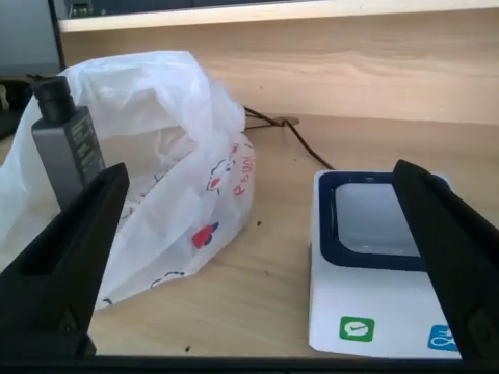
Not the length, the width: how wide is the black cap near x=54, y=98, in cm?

3.2cm

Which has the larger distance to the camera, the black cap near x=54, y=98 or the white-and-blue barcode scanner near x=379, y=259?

the black cap

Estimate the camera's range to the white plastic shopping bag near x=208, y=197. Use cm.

29.8cm

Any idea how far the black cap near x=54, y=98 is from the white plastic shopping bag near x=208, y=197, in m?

0.186m

